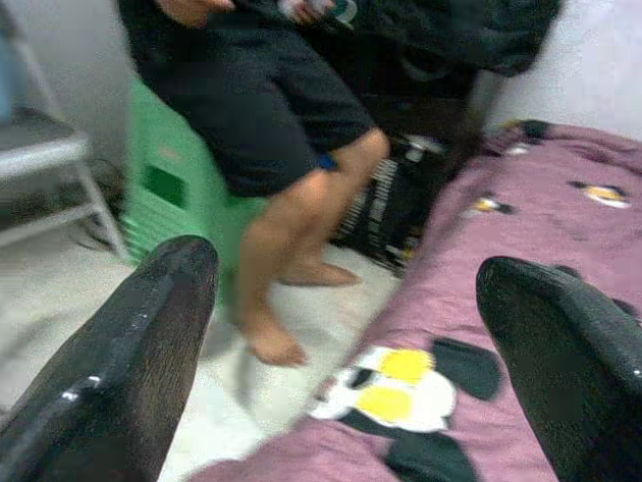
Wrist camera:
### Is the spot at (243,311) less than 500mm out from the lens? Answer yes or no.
no

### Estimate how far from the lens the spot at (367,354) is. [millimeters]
593

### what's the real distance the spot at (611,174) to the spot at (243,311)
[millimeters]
1053

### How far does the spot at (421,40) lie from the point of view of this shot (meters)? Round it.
1.02

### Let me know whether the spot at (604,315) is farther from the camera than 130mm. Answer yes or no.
no

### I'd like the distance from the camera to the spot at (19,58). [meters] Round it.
1.03

